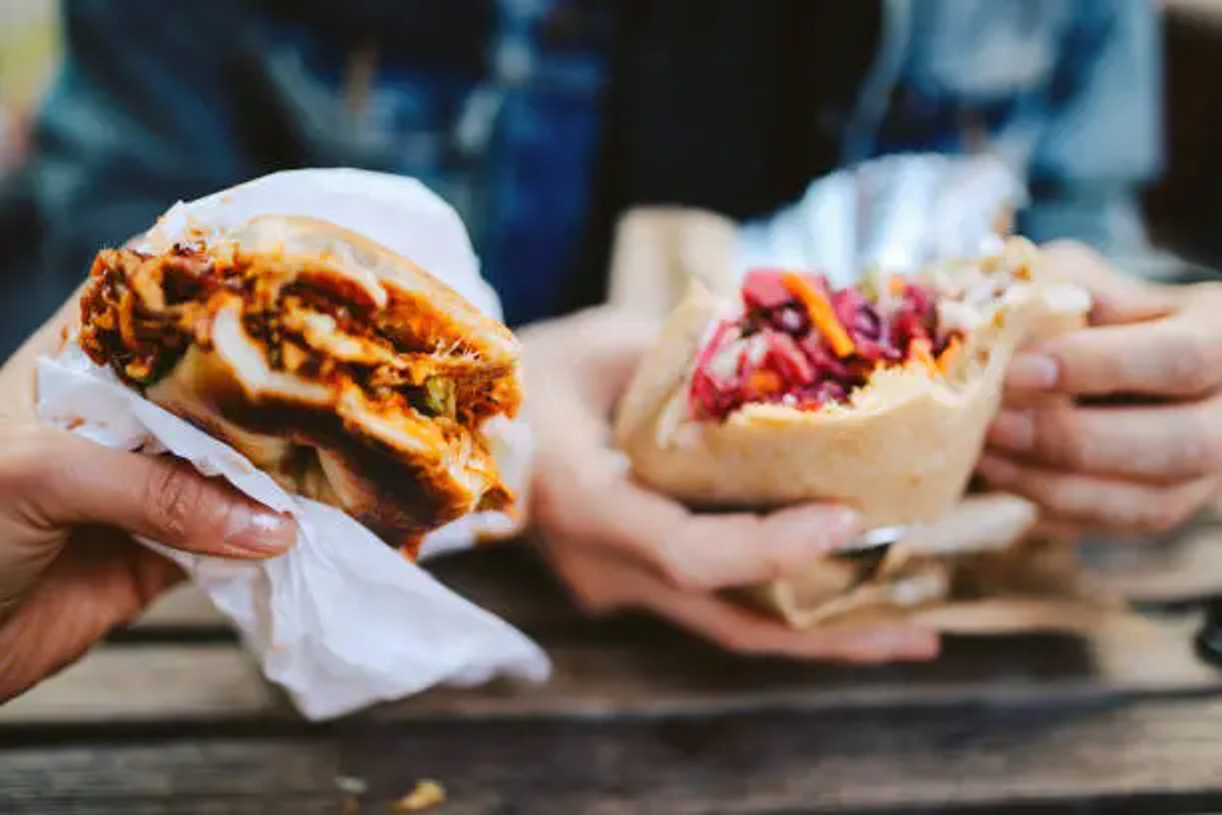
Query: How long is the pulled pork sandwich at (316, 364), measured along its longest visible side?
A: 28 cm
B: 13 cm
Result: B
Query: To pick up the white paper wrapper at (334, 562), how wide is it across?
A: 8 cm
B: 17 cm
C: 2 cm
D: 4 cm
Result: B
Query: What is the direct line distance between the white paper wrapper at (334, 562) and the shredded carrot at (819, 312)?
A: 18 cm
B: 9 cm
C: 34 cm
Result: A
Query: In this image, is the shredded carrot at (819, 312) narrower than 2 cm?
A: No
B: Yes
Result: B
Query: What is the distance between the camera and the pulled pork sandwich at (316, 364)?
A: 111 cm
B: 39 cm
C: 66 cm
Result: B
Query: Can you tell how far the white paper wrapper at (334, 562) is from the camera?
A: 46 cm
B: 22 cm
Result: A
